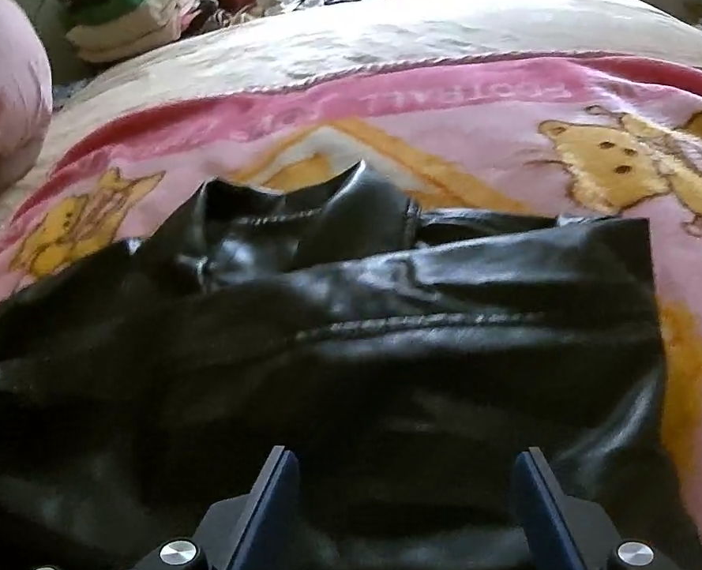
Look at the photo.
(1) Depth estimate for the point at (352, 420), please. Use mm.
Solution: 165
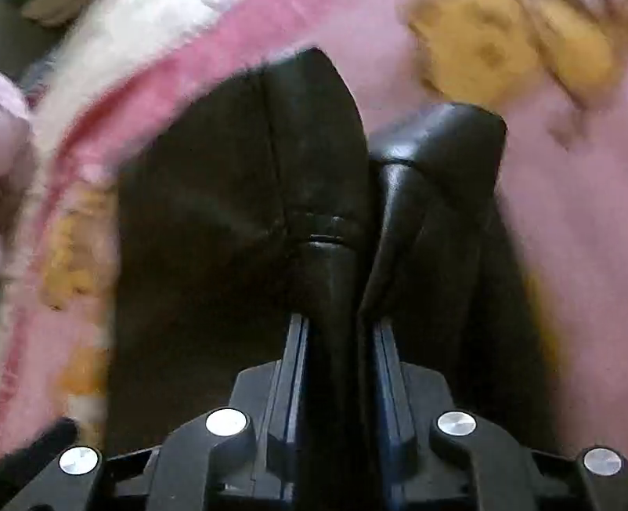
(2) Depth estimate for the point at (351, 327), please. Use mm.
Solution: 109
